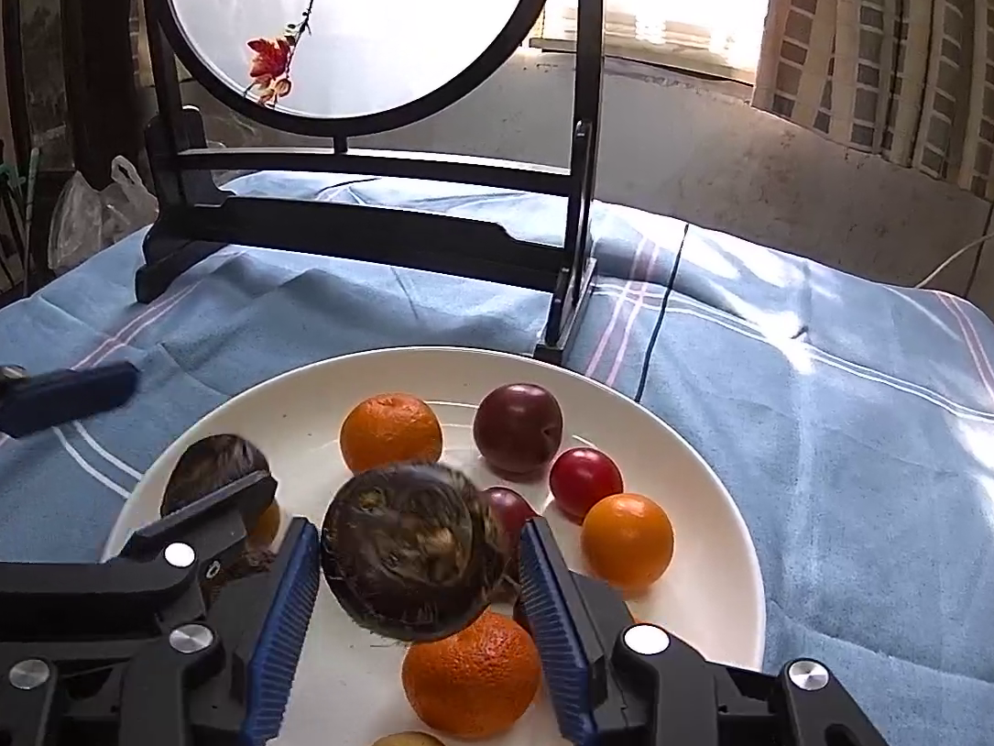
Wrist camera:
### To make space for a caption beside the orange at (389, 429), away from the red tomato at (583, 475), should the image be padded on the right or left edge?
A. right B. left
B. left

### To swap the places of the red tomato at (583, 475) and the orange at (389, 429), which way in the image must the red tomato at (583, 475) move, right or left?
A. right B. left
B. left

